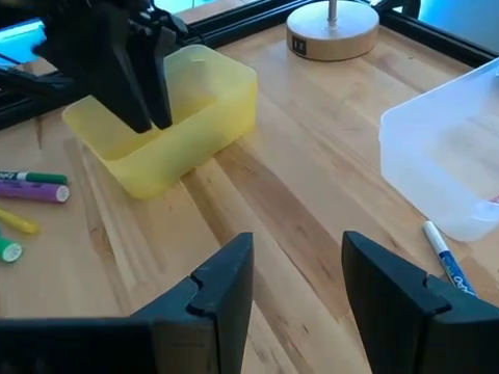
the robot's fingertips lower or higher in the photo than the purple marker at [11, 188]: lower
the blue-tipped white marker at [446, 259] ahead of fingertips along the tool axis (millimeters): 136
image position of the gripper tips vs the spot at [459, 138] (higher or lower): lower
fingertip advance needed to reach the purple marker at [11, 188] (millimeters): 244
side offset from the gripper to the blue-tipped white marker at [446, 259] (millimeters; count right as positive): 132
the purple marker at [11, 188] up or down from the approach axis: down
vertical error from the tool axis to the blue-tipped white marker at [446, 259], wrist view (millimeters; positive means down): 94
